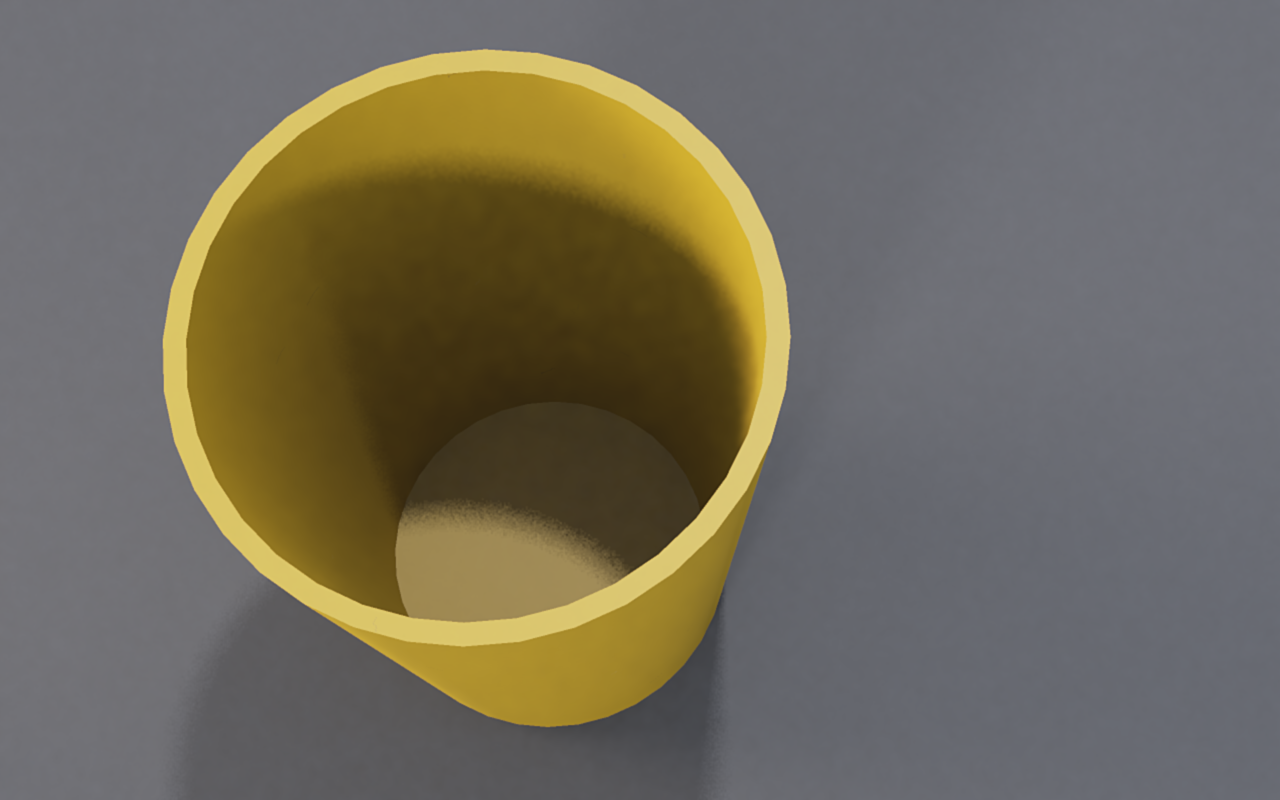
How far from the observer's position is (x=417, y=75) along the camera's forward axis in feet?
1.262

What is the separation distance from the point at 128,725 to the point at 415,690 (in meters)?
0.047

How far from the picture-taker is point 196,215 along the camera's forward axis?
1.636 ft

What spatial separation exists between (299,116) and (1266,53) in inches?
7.45

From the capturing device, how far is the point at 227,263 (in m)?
0.386

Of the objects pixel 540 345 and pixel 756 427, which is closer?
pixel 756 427

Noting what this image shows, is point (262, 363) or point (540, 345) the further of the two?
point (540, 345)

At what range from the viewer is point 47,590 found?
1.574 feet

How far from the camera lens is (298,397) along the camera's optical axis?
42.1cm

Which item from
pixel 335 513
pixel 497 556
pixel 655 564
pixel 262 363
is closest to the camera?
pixel 655 564

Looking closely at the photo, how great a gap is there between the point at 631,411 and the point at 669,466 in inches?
0.43

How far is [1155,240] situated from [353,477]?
141mm

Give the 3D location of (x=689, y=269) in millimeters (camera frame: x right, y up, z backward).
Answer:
(7, 18, -409)

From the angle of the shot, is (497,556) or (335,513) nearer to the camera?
(335,513)

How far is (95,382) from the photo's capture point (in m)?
0.490

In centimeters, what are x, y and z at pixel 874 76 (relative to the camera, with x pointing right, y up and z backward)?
(4.0, 5.5, -49.9)

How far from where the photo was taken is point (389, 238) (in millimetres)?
418

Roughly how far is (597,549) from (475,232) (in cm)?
7.0

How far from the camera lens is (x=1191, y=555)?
0.469 m

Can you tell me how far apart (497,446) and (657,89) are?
7.0cm

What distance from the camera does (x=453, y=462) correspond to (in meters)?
0.478

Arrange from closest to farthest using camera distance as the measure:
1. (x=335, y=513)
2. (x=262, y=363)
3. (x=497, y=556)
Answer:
(x=262, y=363)
(x=335, y=513)
(x=497, y=556)

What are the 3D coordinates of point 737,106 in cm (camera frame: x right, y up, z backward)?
(1.7, 5.0, -49.9)
